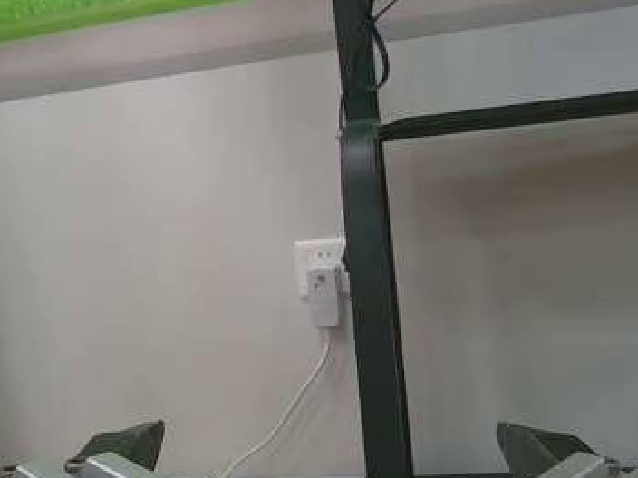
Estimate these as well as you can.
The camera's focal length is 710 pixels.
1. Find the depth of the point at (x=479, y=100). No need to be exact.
96 centimeters
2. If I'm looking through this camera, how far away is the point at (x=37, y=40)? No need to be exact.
105 centimeters
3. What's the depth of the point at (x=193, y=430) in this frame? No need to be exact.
112 centimeters
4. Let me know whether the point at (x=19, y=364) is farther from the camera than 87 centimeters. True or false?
true
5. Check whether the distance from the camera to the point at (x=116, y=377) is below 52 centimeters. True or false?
false
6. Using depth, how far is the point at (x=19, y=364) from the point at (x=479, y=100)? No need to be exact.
84 centimeters
